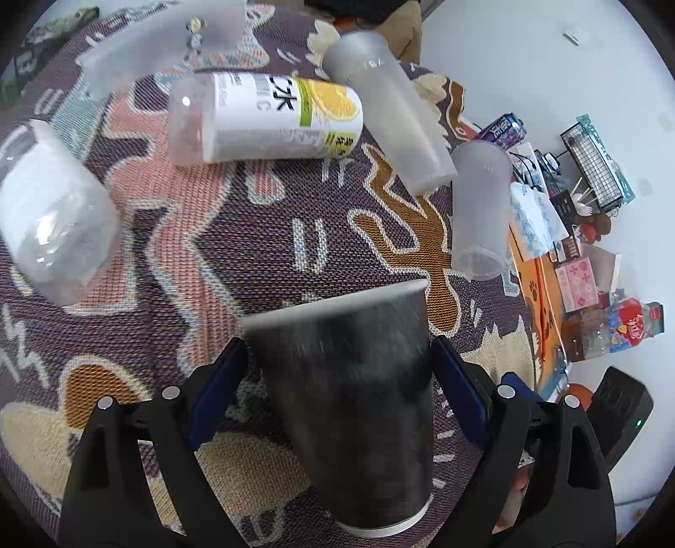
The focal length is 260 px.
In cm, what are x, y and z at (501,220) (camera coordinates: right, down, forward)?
(17.3, -5.3, 23.1)

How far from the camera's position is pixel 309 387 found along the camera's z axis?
0.312ft

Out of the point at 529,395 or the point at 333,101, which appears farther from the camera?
the point at 529,395

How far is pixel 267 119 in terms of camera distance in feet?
0.420

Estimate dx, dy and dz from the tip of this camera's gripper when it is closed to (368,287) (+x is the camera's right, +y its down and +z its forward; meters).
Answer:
(0.023, -0.022, 0.058)

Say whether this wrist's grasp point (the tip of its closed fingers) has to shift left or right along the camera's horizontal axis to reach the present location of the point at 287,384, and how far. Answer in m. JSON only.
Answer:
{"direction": "left", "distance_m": 0.020}

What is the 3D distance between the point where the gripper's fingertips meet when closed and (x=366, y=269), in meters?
0.075

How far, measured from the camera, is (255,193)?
16.8 cm

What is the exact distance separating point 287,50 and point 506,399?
395 mm

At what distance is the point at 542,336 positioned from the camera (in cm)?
36.3

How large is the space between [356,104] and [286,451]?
233mm

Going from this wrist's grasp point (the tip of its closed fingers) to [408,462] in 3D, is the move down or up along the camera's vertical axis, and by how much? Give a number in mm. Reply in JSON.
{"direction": "down", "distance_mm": 59}

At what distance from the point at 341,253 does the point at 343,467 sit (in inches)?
5.45

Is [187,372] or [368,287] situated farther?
[368,287]

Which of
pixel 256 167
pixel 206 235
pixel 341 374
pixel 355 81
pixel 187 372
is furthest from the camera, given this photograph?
pixel 355 81

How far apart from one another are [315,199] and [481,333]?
0.218m

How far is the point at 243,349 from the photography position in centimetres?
11.4

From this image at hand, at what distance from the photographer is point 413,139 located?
21.0 cm

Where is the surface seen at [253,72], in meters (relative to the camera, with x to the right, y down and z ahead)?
(-0.089, -0.210, 0.206)

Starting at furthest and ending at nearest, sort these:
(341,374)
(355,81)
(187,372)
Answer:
(355,81)
(187,372)
(341,374)

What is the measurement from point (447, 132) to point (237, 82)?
0.381m

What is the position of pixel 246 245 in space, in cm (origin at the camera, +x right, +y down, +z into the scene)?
(-5.7, -1.5, 15.5)

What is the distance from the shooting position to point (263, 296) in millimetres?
151

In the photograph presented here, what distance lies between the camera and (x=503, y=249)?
0.220 metres

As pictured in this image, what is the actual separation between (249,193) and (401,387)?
0.150 meters

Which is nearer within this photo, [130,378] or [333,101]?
[130,378]

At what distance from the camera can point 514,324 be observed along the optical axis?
0.951 feet
